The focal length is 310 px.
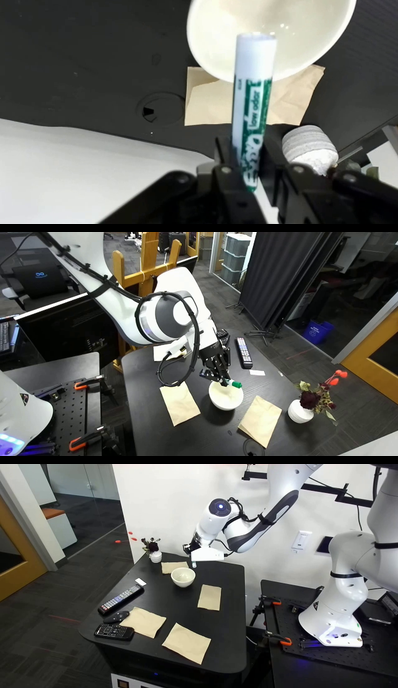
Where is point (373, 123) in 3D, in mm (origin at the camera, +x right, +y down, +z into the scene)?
(289, 20, 519)

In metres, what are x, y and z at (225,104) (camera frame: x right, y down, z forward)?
(0.037, -0.010, 0.421)

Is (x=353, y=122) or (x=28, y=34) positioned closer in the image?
(x=28, y=34)

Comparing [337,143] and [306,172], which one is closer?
[306,172]

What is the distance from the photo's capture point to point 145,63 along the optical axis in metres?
0.35

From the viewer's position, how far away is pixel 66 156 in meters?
0.47

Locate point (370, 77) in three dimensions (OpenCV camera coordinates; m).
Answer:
(0.230, -0.046, 0.423)

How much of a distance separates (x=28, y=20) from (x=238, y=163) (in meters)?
0.25

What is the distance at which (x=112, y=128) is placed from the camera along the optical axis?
435mm

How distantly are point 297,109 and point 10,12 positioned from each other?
0.36 m

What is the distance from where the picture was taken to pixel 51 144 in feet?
1.47

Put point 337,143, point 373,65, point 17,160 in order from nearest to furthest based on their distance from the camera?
point 373,65
point 17,160
point 337,143

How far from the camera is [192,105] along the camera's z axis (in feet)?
1.35

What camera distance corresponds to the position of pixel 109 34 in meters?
0.31

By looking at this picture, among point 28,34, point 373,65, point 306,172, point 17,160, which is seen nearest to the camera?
point 306,172

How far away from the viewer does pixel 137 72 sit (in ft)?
1.17

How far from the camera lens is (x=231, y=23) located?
0.30 m

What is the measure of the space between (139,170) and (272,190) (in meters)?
0.41

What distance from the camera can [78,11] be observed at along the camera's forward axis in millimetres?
286

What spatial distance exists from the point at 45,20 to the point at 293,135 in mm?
378

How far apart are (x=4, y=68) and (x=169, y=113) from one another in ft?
0.67

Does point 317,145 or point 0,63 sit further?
point 317,145

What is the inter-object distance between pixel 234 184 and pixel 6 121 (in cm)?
40.6
